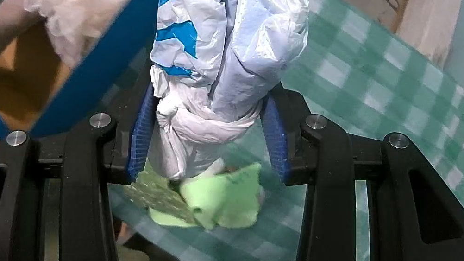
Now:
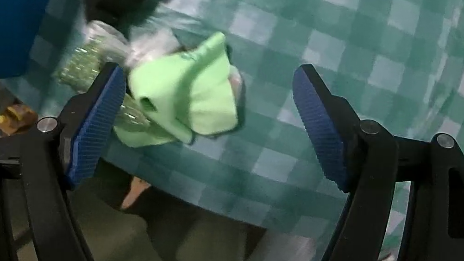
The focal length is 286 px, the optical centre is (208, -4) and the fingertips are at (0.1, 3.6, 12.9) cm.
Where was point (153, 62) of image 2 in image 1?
[204, 179]
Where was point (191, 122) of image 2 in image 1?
[219, 219]
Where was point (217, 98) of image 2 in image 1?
[244, 206]
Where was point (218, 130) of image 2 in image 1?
[238, 226]
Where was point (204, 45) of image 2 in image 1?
[243, 169]
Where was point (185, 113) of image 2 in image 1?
[218, 214]
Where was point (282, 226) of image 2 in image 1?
out of view
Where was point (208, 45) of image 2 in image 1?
[246, 170]
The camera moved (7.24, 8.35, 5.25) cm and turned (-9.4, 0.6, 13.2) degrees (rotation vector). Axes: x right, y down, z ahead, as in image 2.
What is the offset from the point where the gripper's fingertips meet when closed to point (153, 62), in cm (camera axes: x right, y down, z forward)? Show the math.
Match in image 1: (204, 179)
Lens distortion: too large to triangulate
Estimated depth ≈ 21.1 cm
Right of the camera ≈ -4.2 cm
Down from the camera ≈ 5.0 cm
Offset = (right, down, depth) - fingertips = (-4.2, 5.0, 21.1) - (0.1, 3.6, 12.9) = (-4.3, 1.4, 8.2) cm
Would the fingertips close on that exact spot? no
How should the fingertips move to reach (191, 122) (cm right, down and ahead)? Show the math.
Match in image 1: (219, 219)
Lens distortion: too large to triangulate
Estimated depth ≈ 21.9 cm
Right of the camera ≈ -1.4 cm
Down from the camera ≈ 10.3 cm
Offset = (right, down, depth) - fingertips = (-1.4, 10.3, 21.9) - (0.1, 3.6, 12.9) = (-1.5, 6.7, 9.0) cm
Would the fingertips close on that exact spot? no
